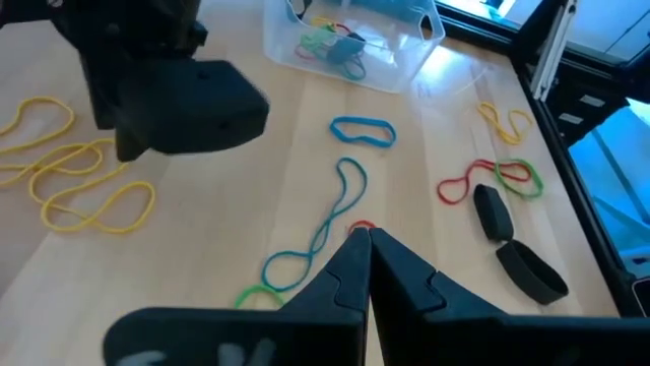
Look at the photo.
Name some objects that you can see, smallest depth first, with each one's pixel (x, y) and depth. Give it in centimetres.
1. green rubber band: [259, 288], 22.6 cm
2. yellow rubber band: [50, 162], 23.8 cm
3. blue rubber band: [319, 239], 26.1 cm
4. blue rubber band: [337, 132], 33.2 cm
5. green rubber band: [319, 38], 34.6 cm
6. red rubber band: [484, 164], 37.3 cm
7. yellow rubber band: [486, 110], 44.2 cm
8. yellow rubber band: [317, 21], 44.6 cm
9. clear plastic bin: [381, 45], 45.7 cm

